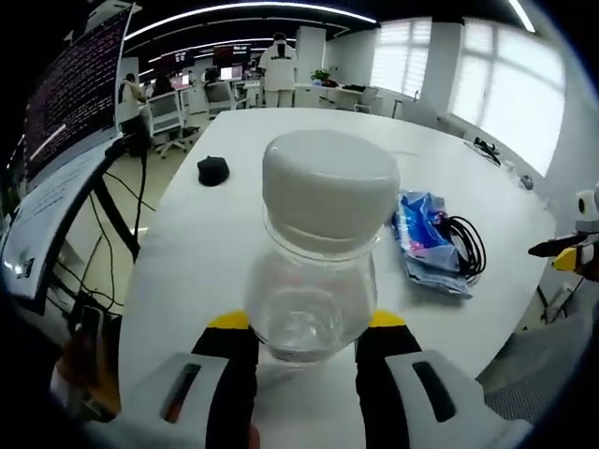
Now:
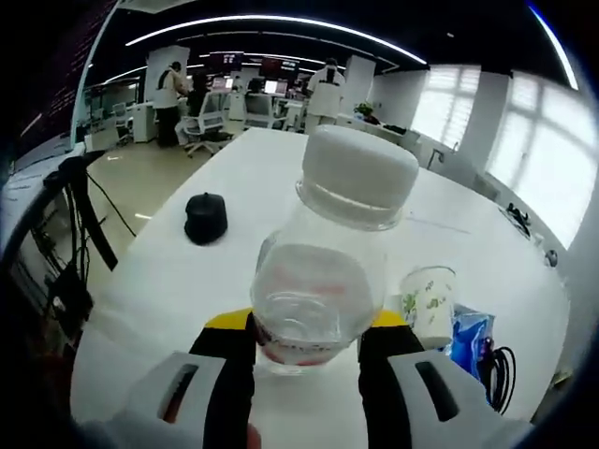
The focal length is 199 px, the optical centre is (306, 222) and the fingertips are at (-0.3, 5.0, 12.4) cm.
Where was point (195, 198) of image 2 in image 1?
[200, 160]
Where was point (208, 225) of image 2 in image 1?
[216, 172]
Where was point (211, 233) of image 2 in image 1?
[218, 178]
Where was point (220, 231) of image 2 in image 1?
[224, 176]
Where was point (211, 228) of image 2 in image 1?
[218, 174]
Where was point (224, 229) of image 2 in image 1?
[227, 174]
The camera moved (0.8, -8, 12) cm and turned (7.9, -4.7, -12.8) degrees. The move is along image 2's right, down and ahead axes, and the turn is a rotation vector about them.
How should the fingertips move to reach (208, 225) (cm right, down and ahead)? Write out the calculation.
Same point in image 1: (216, 172)
Lens distortion: small
Corrected for the turn = (216, 172) rotated by (-7.9, 4.7, 12.8) degrees = (247, 186)
Shift in x = 247 - 208 = 39 px
Pixels from centre = 247 - 306 = -59 px
Depth = (focal length * move right - pixels from centre * move ahead) / shift = (199 * 0.8 - (-59) * 12) / 39 = (159.2 - (-708)) / 39 = 867.2 / 39 = 22.2 cm
Right of the camera: about -12.0 cm
Down from the camera: about 0.4 cm
Offset = (right, down, depth) - fingertips = (-12.0, 0.4, 22.2) - (-0.3, 5.0, 12.4) = (-11.7, -4.6, 9.8) cm
Between the fingers? no
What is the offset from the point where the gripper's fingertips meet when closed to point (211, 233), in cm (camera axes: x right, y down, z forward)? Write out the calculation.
Same point in image 1: (218, 178)
Lens distortion: too large to triangulate
Estimated depth: about 23.6 cm
Right of the camera: about -12.3 cm
Down from the camera: about 1.4 cm
Offset = (right, down, depth) - fingertips = (-12.3, 1.4, 23.6) - (-0.3, 5.0, 12.4) = (-12.0, -3.6, 11.2) cm
Between the fingers? no
